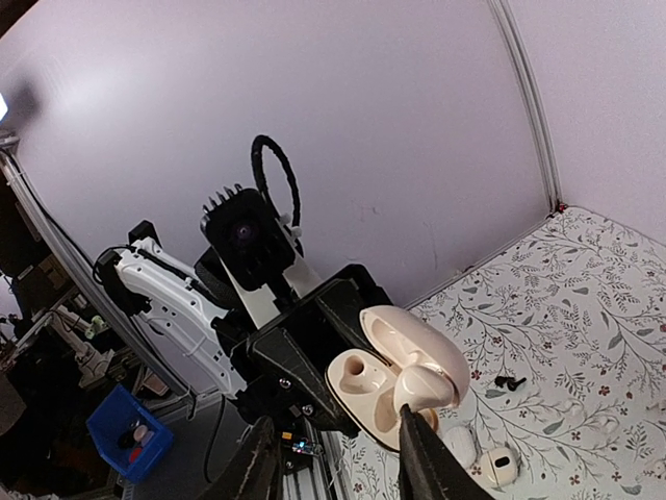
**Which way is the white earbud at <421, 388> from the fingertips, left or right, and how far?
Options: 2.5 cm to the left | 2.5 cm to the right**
2.5 cm to the right

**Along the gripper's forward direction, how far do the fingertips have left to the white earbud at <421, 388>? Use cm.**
0.8 cm

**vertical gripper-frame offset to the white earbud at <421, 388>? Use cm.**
0.9 cm up

